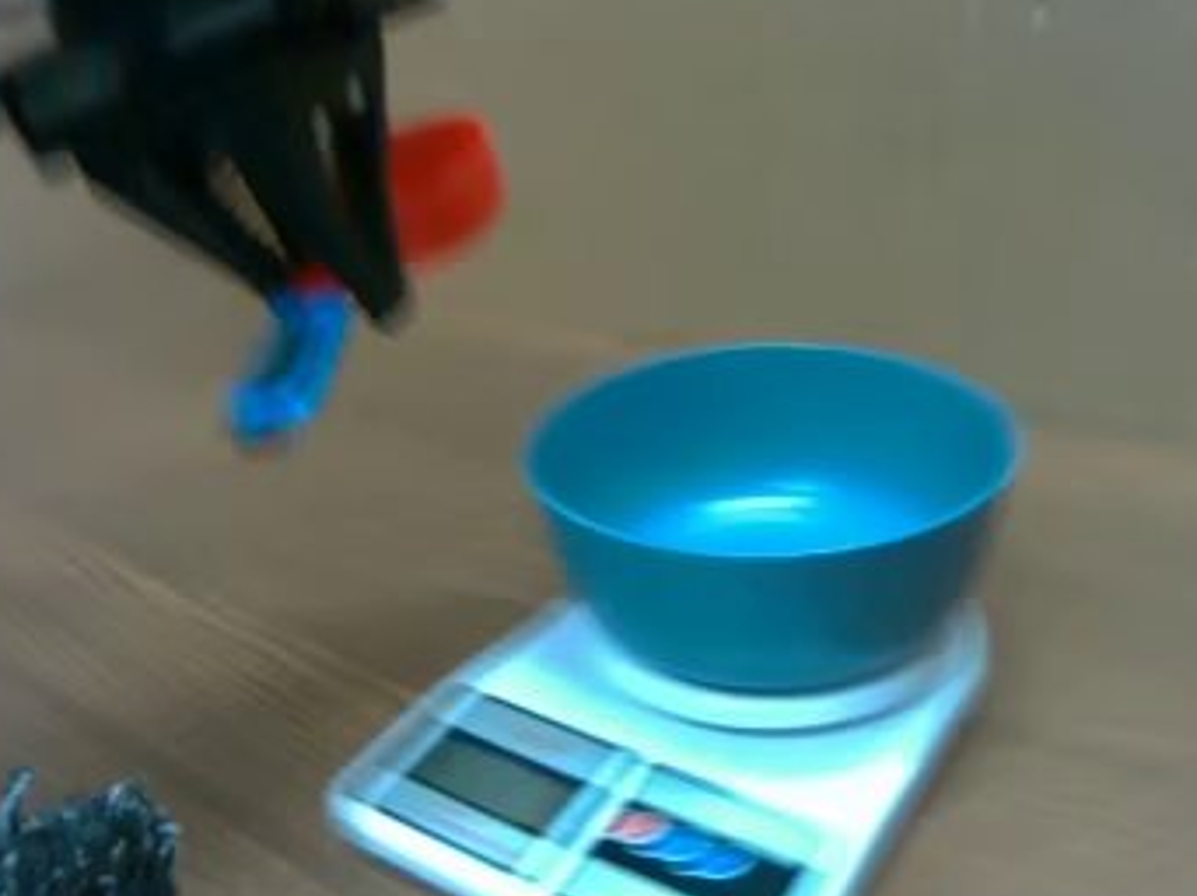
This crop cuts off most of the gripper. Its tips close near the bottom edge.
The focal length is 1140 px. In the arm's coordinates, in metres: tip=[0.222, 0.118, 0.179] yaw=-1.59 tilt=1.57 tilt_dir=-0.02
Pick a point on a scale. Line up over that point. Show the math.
Scale: at (638, 810)
Where the gripper would land: below the image
Offset right in the image ≈ -0.033 m
Offset up in the image ≈ 0.193 m
Image right, in the arm's axes = (cos(yaw), sin(yaw)) = (cos(-1.59), sin(-1.59)) = (-0.019, -1.000)
Image up, in the arm's axes = (-sin(yaw), cos(yaw)) = (1.000, -0.019)
Move = offset right × image right + offset up × image up = -0.033 × (-0.019, -1.000) + 0.193 × (1.000, -0.019) = (0.194, 0.029) m
Target = tip + move = (0.222, 0.118) + (0.194, 0.029) = (0.416, 0.147) m
Distance to move = √(0.194² + 0.029²) = 0.196 m
Lined up to begin with (within 0.02 m)? 0.196 ≥ 0.02, so no
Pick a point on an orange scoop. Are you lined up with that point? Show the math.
Orange scoop: at (442, 166)
Where the gripper would land: below the image
Offset right in the image ≈ -0.091 m
Offset up in the image ≈ 0.286 m
Image right, in the arm's axes = (cos(yaw), sin(yaw)) = (cos(-1.59), sin(-1.59)) = (-0.019, -1.000)
Image up, in the arm's axes = (-sin(yaw), cos(yaw)) = (1.000, -0.019)
Move = offset right × image right + offset up × image up = -0.091 × (-0.019, -1.000) + 0.286 × (1.000, -0.019) = (0.288, 0.086) m
Target = tip + move = (0.222, 0.118) + (0.288, 0.086) = (0.510, 0.204) m
Distance to move = √(0.288² + 0.086²) = 0.301 m
Lined up (within 0.02 m)? 0.301 ≥ 0.02, so no
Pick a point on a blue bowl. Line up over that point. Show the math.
Blue bowl: at (771, 477)
Where the gripper would land: below the image
Offset right in the image ≈ 0.012 m
Offset up in the image ≈ 0.346 m
Image right, in the arm's axes = (cos(yaw), sin(yaw)) = (cos(-1.59), sin(-1.59)) = (-0.019, -1.000)
Image up, in the arm's axes = (-sin(yaw), cos(yaw)) = (1.000, -0.019)
Move = offset right × image right + offset up × image up = 0.012 × (-0.019, -1.000) + 0.346 × (1.000, -0.019) = (0.346, -0.019) m
Target = tip + move = (0.222, 0.118) + (0.346, -0.019) = (0.568, 0.099) m
Distance to move = √(0.346² + (-0.019)²) = 0.347 m
Lined up to begin with (within 0.02 m)? 0.347 ≥ 0.02, so no
